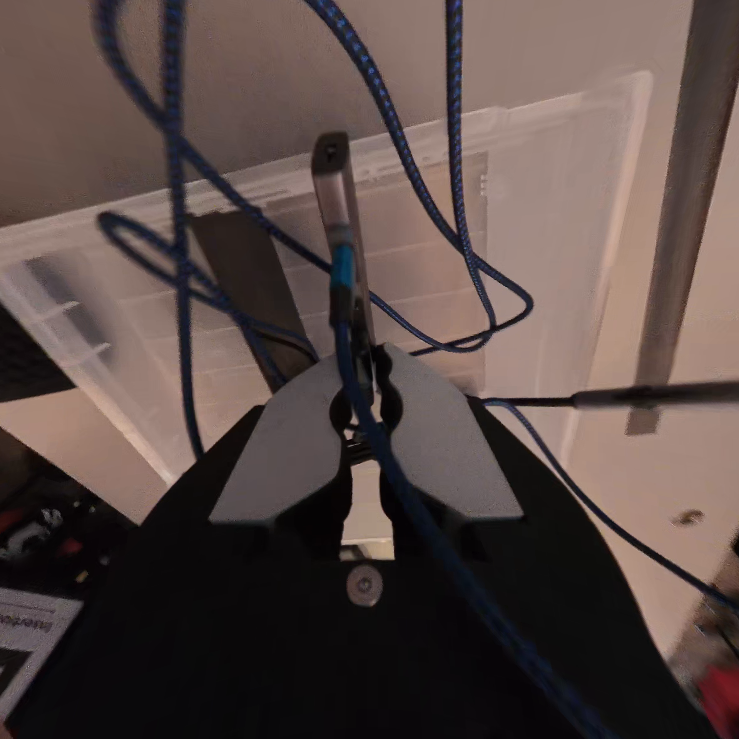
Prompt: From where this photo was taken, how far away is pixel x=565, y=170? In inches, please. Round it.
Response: Around 7 inches.

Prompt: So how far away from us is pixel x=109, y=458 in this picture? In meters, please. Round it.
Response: Around 0.34 meters.

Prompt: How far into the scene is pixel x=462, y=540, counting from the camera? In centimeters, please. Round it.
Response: Around 6 centimeters.

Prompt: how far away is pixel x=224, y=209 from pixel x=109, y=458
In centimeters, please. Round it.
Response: Around 34 centimeters.

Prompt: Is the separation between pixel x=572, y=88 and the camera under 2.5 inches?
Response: No.

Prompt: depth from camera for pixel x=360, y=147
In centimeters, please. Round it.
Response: Around 11 centimeters.

